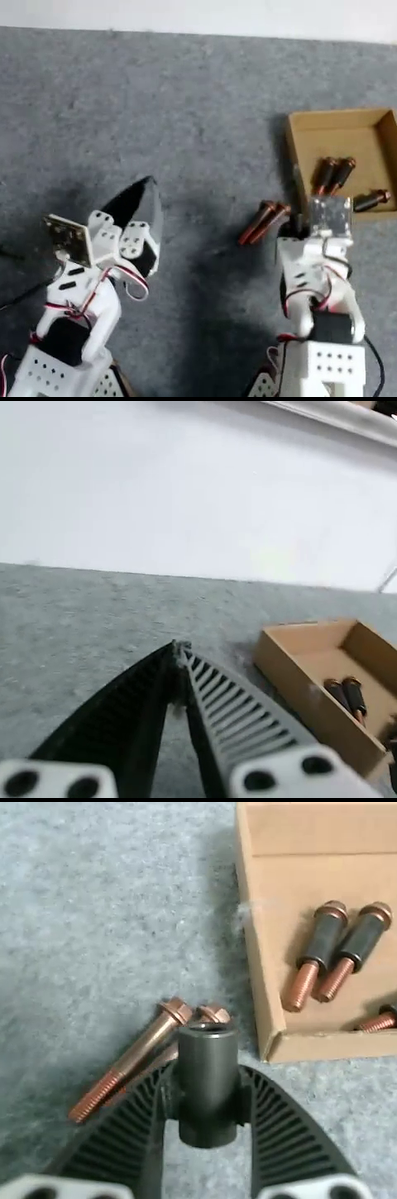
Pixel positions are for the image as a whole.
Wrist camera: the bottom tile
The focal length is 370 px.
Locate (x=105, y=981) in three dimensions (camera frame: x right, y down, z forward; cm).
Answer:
(-5.0, -1.0, 20.6)

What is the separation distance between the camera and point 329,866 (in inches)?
9.73

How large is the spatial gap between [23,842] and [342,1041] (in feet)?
0.784

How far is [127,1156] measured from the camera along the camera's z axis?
0.082 m

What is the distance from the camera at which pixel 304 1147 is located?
82mm

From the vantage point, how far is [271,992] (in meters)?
0.157

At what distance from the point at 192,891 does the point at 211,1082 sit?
16.6cm

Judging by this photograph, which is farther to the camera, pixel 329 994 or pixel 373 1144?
pixel 329 994

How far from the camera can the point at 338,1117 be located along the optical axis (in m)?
0.171

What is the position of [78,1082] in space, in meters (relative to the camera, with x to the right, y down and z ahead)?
(-0.056, 0.038, 0.180)

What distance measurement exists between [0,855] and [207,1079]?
0.232 meters

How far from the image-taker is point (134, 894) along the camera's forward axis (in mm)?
237

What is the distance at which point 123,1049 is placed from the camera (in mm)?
187

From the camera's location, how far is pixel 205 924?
22.6 centimetres

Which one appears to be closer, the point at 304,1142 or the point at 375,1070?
the point at 304,1142

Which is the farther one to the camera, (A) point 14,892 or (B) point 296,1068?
(A) point 14,892

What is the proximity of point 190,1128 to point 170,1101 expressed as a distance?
0.011 m
